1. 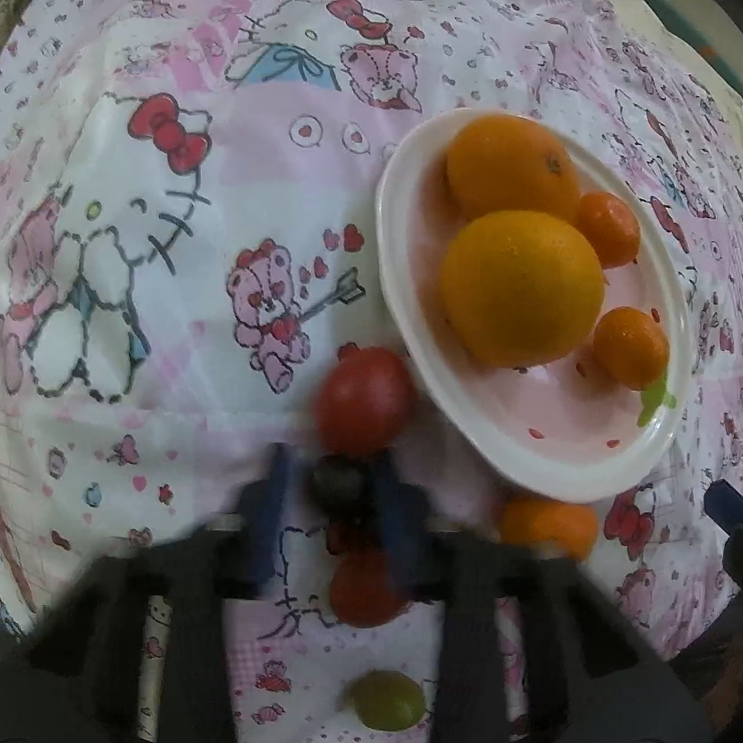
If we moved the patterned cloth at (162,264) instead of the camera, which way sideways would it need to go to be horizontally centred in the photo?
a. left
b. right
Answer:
b
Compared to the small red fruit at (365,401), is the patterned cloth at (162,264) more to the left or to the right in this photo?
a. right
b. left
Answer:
b
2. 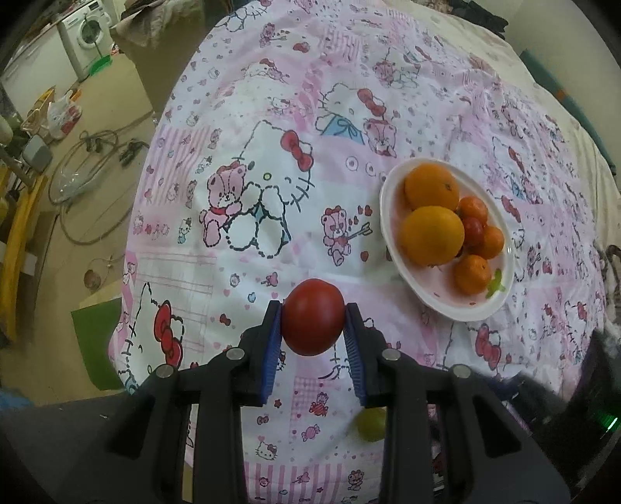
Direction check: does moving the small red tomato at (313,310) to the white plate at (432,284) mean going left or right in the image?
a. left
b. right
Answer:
b
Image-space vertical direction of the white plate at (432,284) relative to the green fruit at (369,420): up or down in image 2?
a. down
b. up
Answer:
b
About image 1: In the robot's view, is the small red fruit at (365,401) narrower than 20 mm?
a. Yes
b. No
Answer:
b
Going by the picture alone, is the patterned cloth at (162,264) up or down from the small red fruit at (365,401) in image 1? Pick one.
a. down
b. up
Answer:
b
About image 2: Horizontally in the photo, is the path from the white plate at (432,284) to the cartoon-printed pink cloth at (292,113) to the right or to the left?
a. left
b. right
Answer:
a
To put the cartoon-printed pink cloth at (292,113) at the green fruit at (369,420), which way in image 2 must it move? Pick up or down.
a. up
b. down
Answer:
b
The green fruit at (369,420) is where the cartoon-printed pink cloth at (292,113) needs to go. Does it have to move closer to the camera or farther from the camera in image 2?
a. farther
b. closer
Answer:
b
